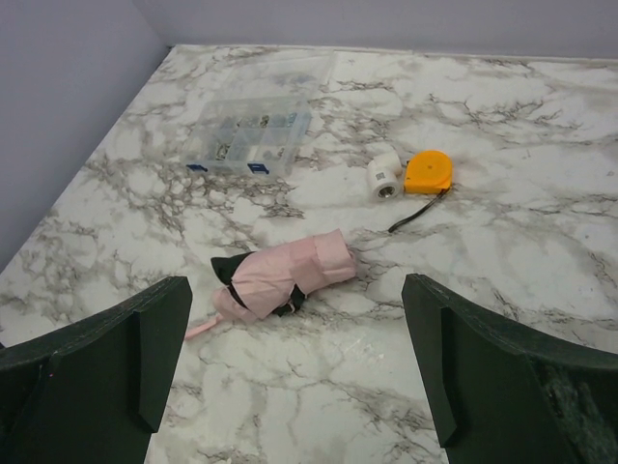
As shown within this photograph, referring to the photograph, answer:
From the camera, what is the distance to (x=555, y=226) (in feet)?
1.365

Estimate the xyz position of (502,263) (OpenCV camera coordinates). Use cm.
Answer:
(21.1, 3.2, 41.7)

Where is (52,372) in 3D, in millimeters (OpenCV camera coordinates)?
(-49, 26, 70)

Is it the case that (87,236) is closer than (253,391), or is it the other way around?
(253,391)

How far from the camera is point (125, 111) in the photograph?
0.835 meters

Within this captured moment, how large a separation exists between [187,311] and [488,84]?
0.547 m

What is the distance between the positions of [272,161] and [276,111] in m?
0.138

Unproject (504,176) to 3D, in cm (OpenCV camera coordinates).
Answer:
(23.7, -7.1, 46.3)

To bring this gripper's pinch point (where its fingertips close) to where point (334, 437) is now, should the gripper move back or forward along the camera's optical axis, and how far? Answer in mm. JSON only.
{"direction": "forward", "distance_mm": 246}

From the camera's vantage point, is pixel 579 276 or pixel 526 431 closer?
pixel 526 431

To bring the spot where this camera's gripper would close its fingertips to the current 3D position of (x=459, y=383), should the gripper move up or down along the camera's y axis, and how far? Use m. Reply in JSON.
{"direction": "down", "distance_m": 0.018}

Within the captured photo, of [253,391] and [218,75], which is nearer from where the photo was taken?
[253,391]

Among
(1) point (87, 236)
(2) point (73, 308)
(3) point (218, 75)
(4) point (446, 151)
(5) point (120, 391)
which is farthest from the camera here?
(3) point (218, 75)

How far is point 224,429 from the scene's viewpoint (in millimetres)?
439

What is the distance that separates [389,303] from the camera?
0.440 meters

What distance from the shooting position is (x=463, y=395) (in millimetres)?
93

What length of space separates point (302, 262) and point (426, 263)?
14.6 centimetres

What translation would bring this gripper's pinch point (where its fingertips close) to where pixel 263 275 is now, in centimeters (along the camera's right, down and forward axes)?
(-5.1, 2.9, 29.7)

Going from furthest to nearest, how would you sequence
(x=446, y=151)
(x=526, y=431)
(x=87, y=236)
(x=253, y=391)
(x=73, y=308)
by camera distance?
(x=87, y=236) > (x=73, y=308) > (x=446, y=151) > (x=253, y=391) > (x=526, y=431)

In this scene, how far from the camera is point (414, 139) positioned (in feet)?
1.750

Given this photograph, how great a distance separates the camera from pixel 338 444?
1.284 feet

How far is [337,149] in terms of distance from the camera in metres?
0.574

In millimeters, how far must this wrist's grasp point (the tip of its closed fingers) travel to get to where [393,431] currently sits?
305

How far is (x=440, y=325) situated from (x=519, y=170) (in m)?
0.426

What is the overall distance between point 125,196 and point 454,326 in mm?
716

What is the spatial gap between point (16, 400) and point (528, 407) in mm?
86

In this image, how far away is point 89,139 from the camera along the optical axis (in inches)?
32.66
